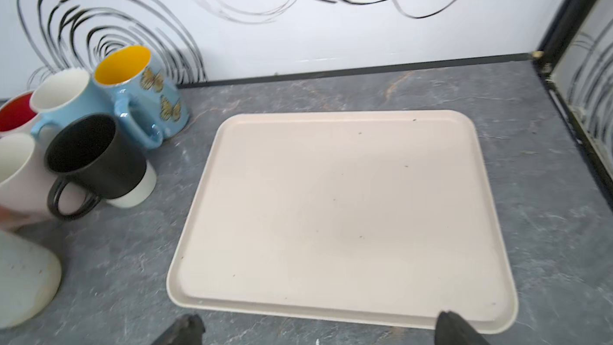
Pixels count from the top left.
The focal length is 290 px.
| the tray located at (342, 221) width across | 26.8 cm. |
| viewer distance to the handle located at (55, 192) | 33.8 cm. |
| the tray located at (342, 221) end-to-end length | 38.5 cm. |
